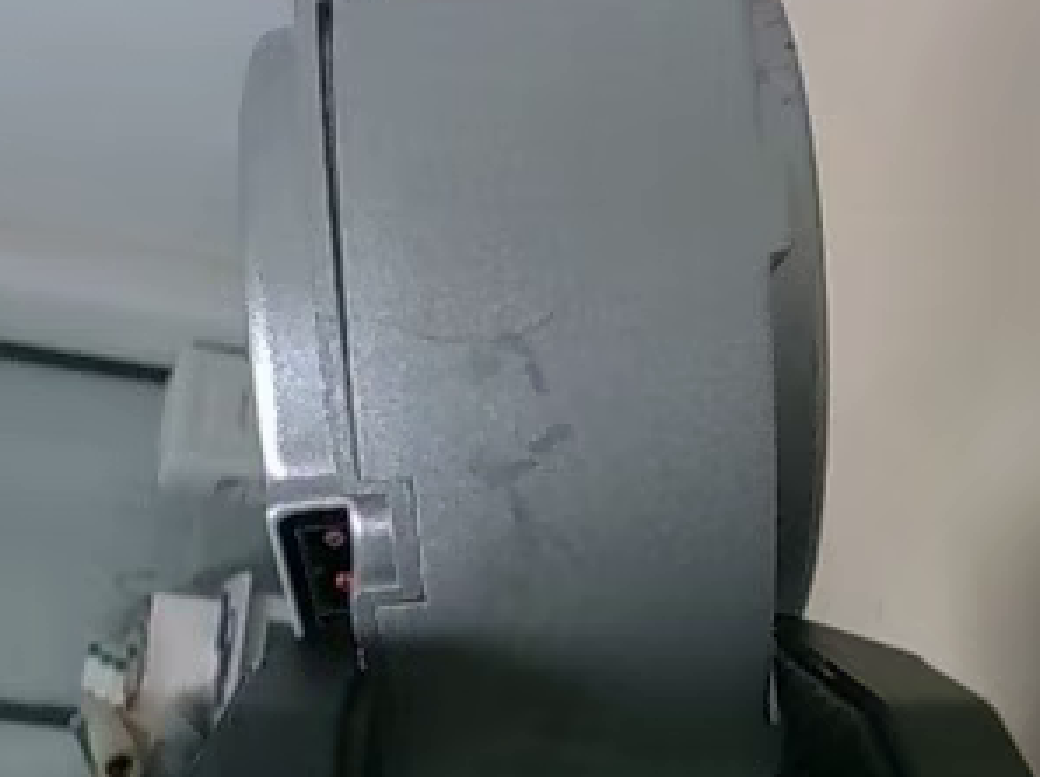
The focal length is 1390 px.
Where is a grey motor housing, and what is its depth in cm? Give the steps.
Location: (530, 208)
Endpoints: (249, 322), (822, 289)
Size in the image = √((822 − 249)² + (322 − 289)²) = 574 px
Real size ≈ 3.6 cm
Distance = focal length × real size / size in the image = 1390 × 3.6 / 574 = 8.7 cm
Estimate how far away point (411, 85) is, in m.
0.085
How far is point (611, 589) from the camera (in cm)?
8.4
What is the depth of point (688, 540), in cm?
8.3
